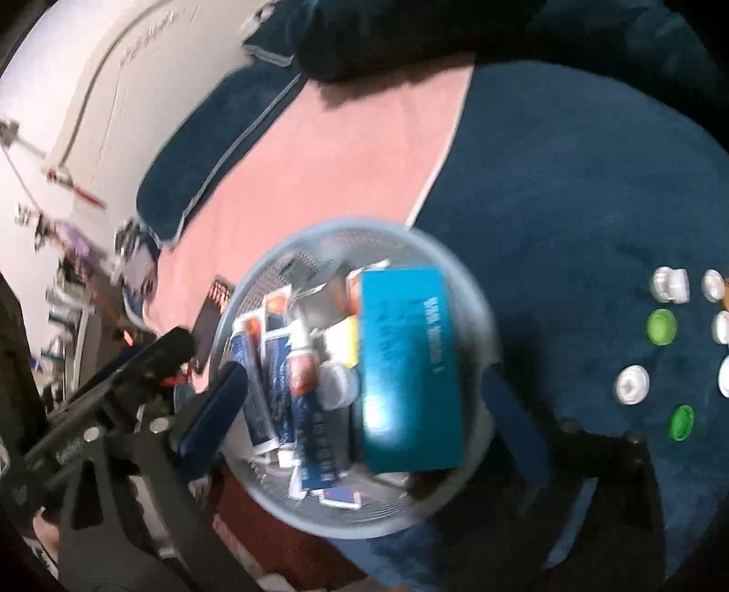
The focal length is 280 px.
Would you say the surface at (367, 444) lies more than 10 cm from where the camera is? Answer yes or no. Yes
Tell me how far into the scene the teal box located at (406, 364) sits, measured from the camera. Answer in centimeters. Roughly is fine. 16 cm
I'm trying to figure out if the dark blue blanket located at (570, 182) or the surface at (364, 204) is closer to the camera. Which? The dark blue blanket located at (570, 182)
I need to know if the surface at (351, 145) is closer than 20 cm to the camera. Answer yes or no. No
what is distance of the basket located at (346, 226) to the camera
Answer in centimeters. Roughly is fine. 23 cm
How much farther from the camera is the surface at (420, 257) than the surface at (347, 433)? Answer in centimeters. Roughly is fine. 4 cm
